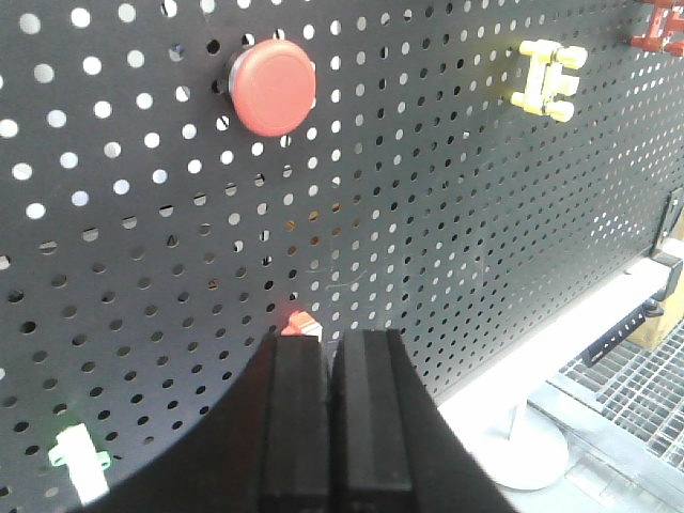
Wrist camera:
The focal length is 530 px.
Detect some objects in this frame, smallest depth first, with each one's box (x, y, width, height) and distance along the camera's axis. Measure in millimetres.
- red round button: [229, 40, 87, 97]; 210 mm
- black perforated metal panel: [0, 0, 684, 513]; 232 mm
- green and white clip: [48, 423, 63, 83]; 240 mm
- red and white clip: [281, 311, 42, 31]; 301 mm
- yellow plastic bracket: [511, 40, 77, 82]; 321 mm
- red plastic bracket: [631, 0, 53, 57]; 416 mm
- white round base: [467, 408, 102, 83]; 1350 mm
- metal wire rack: [560, 322, 124, 150]; 1357 mm

